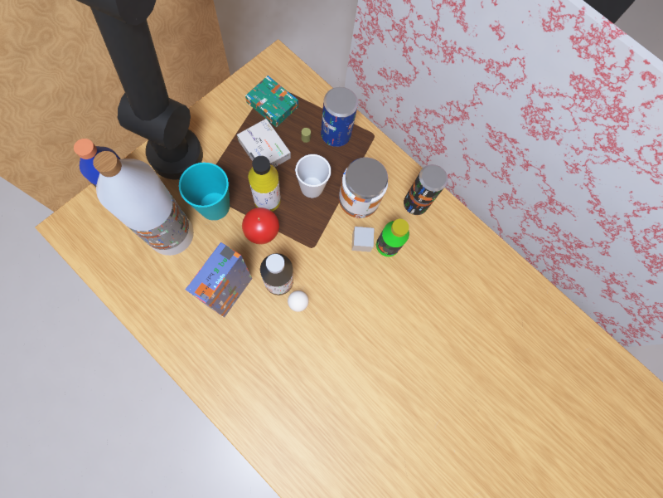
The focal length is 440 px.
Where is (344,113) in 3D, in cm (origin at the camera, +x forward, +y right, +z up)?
(83.6, 2.4, 25.5)

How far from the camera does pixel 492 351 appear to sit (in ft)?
2.820

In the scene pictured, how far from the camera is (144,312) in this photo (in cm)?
83.3

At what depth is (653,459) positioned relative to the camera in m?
0.826

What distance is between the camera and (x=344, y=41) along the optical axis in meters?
1.978

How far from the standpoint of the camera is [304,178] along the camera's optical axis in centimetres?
91.6

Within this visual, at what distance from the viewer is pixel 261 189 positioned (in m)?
0.791

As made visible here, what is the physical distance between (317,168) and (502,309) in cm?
46.3

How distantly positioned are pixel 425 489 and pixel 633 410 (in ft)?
1.415

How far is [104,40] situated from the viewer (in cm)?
60.4

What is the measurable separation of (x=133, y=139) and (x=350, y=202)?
802mm

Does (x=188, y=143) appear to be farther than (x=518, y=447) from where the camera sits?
Yes

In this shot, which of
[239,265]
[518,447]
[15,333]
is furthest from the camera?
[15,333]

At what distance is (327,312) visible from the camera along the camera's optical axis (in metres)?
0.857

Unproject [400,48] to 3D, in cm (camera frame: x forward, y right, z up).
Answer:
(119.9, 18.7, 54.0)

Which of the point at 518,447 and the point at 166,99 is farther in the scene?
the point at 518,447

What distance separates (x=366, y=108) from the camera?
1.537 m

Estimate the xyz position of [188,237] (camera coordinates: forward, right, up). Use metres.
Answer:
(0.851, -0.274, 0.021)

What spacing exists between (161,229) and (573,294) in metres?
1.268

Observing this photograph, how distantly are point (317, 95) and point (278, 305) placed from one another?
47.1 cm

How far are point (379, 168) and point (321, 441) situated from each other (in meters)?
0.505

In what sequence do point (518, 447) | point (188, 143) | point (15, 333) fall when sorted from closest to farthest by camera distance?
point (518, 447)
point (188, 143)
point (15, 333)

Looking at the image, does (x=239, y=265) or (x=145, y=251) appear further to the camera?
(x=145, y=251)
